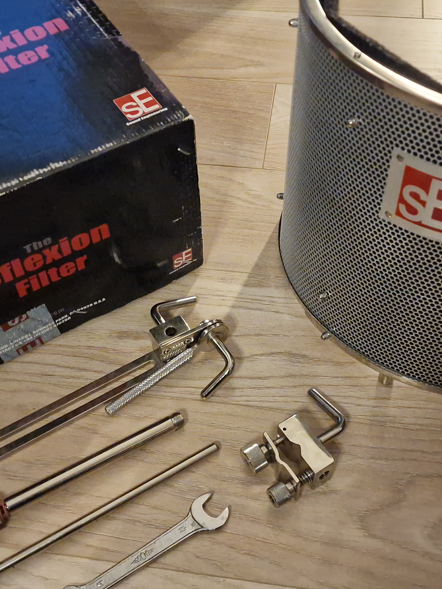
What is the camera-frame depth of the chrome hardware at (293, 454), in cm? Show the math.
Edge pixels: (267, 490), (347, 420)
True size across the line of sight ≈ 9.7 cm
Apparent size = √((347 − 267)² + (490 − 420)²) = 106 px
Focal length ≈ 800 px
Distance = focal length × true size / apparent size = 800 × 9.7 / 106 = 73.2 cm
